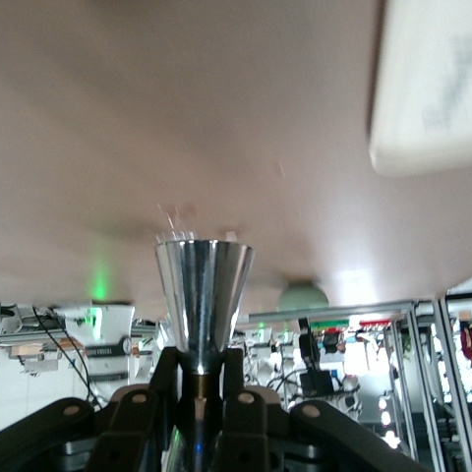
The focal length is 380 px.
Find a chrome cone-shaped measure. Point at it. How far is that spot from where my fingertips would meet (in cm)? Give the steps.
Where the fingertips would meet: pixel (201, 384), depth ≈ 16.4 cm
Chrome cone-shaped measure: pixel (204, 272), depth ≈ 13.7 cm
Ahead = object depth - fingertip depth = 13.7 - 16.4 = -2.7 cm
Right of the fingertips ≈ 0.3 cm
Down from the fingertips ≈ -5.1 cm
Straight-line distance = sqrt(ahead^2 + right^2 + down^2) = sqrt((-2.7)^2 + 0.3^2 + (-5.1)^2) = 5.8 cm
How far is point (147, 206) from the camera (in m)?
0.381
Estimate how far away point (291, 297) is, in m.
0.931
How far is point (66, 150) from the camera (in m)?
0.269
